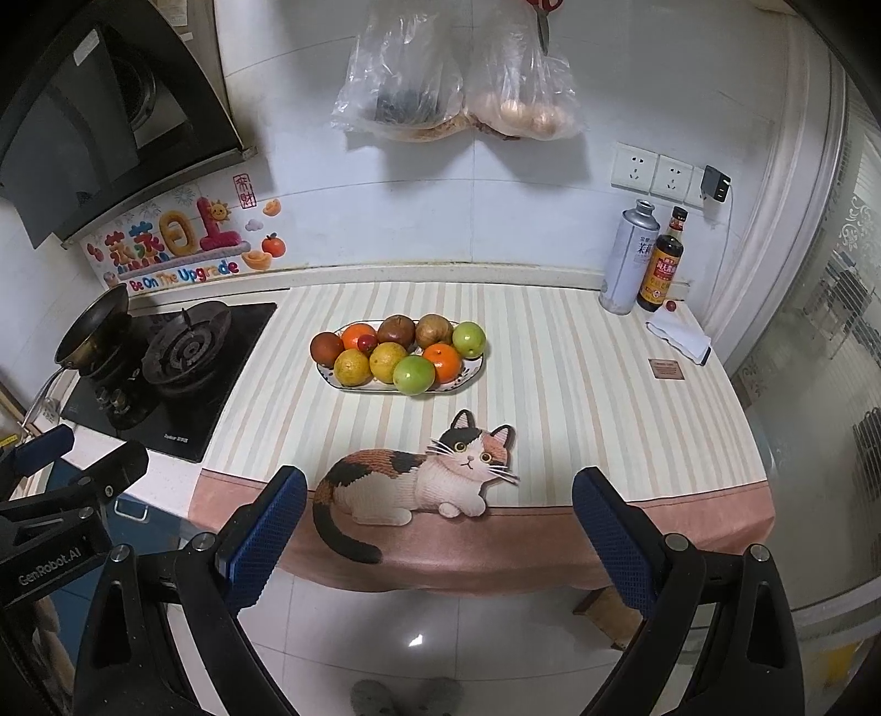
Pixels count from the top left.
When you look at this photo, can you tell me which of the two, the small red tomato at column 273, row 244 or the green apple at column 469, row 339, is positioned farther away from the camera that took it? the small red tomato
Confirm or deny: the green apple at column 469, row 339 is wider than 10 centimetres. no
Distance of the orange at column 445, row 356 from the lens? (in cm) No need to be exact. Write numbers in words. fifty-one centimetres
